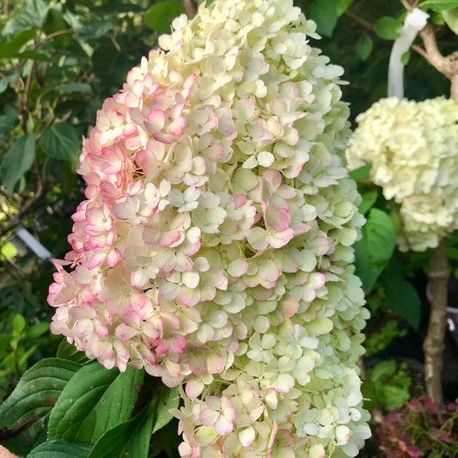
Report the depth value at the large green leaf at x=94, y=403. roughly 19.4 in
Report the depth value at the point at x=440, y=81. roughly 36.3 in
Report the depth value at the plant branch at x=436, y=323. roughly 30.3 in
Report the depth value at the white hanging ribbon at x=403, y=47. roughly 27.0 in
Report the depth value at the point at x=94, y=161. roughly 18.0 in
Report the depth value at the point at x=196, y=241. roughly 17.2 in
